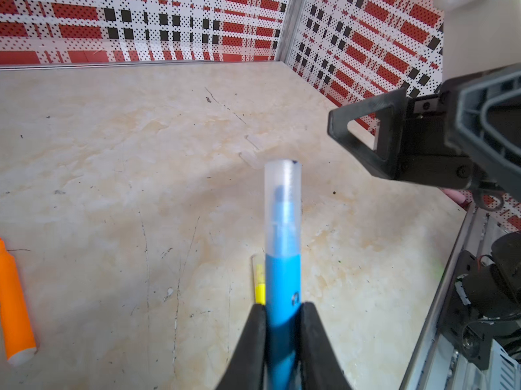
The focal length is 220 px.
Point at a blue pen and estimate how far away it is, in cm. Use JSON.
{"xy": [283, 171], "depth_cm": 8.1}
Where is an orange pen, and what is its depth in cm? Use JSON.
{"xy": [19, 342], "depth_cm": 17.7}
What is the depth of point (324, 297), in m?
0.298
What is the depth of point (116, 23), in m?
0.481
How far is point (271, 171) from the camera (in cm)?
8.3
